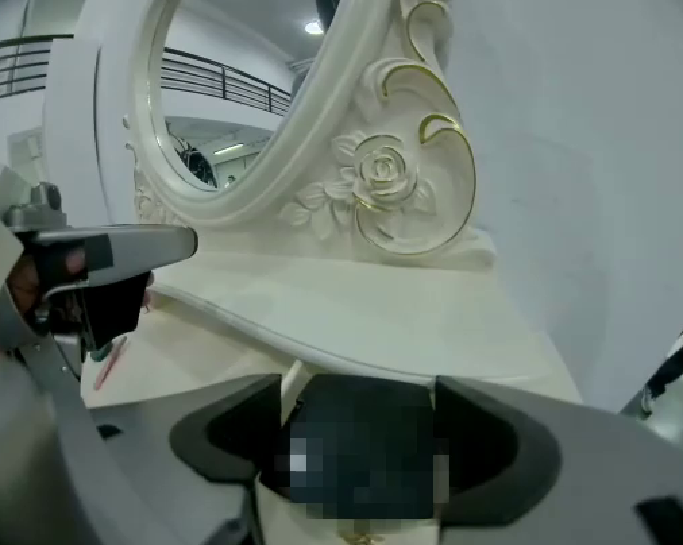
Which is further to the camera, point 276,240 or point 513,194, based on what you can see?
point 276,240

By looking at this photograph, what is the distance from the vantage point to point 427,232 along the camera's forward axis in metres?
0.182

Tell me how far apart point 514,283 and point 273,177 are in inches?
11.25

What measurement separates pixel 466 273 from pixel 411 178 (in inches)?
4.29

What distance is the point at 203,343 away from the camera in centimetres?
23.8

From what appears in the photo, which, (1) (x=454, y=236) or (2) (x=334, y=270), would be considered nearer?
(1) (x=454, y=236)

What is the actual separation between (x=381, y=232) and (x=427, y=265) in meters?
0.057

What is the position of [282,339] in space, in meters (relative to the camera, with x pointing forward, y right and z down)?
(0.130, -0.040, 0.045)

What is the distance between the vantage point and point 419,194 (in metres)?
0.167

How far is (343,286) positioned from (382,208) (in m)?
0.079

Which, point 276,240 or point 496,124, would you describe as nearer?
point 496,124

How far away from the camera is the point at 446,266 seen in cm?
18.9

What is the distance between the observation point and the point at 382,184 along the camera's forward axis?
0.159 m

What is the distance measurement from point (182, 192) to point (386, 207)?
0.315m

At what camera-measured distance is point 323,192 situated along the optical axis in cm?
20.3

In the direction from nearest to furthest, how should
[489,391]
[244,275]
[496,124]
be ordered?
[489,391] → [496,124] → [244,275]

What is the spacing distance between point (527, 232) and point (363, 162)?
178 mm

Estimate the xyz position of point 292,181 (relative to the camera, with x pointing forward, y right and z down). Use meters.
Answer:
(0.204, -0.053, -0.097)

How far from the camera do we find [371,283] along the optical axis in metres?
0.186

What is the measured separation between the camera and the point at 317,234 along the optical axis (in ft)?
0.747

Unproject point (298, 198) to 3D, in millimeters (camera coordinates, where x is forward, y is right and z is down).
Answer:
(217, -47, -82)

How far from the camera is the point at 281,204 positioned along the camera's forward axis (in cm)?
22.5

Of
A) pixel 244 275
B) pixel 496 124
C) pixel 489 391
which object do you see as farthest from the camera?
pixel 244 275
